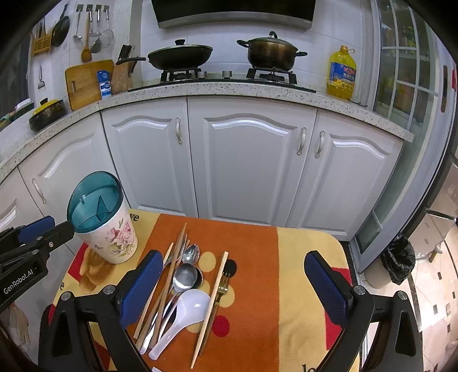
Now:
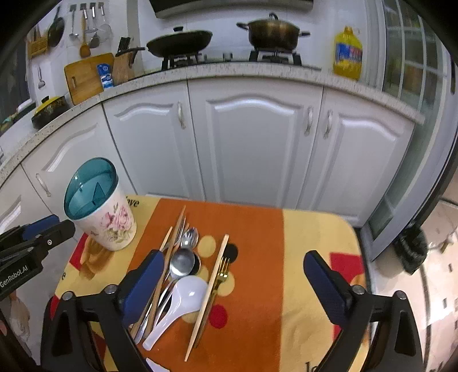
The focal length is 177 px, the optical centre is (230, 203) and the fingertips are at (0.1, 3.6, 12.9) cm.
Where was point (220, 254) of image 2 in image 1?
[220, 269]
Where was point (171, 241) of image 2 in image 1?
[174, 256]
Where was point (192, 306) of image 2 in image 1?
[196, 317]
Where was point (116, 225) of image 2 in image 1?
[120, 240]
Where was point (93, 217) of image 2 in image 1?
[98, 232]
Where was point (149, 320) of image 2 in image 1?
[155, 330]
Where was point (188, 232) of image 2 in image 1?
[189, 248]
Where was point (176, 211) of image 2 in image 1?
[176, 228]
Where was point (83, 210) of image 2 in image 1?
[87, 223]
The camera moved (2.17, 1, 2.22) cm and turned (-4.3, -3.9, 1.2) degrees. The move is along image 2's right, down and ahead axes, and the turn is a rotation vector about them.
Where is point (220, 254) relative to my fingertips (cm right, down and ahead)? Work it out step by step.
Match in image 1: (220, 269)
Lens distortion: too large to triangulate
Estimated depth ≈ 26.4 cm
Right of the camera ≈ -1.6 cm
Down from the camera ≈ 7.9 cm
From the fingertips = (right, down, depth) − fingertips = (-1.6, 7.9, 26.4) − (0.1, 3.6, 12.9) = (-1.7, 4.3, 13.5) cm
Between the fingers? no
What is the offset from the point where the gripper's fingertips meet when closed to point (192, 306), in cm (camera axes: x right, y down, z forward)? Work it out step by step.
Match in image 1: (196, 317)
Lens distortion: significant, but it mostly cancels in the depth
With the camera's turn undone = (196, 317) rotated by (4.3, 3.9, -1.2) degrees = (212, 299)
Shift in x = 212 − 192 = 20 px
Pixels from centre = 212 − 230 = -18 px
Depth = (focal length × move right − pixels from centre × move ahead) / shift = (177 × 2.17 − (-18) × 2.22) / 20 = (384.09 − (-39.96)) / 20 = 424.05 / 20 = 21.2 cm
Right of the camera ≈ -5.3 cm
Down from the camera ≈ 14.5 cm
From the fingertips = (right, down, depth) − fingertips = (-5.3, 14.5, 21.2) − (0.1, 3.6, 12.9) = (-5.4, 10.9, 8.3) cm
Between the fingers? no
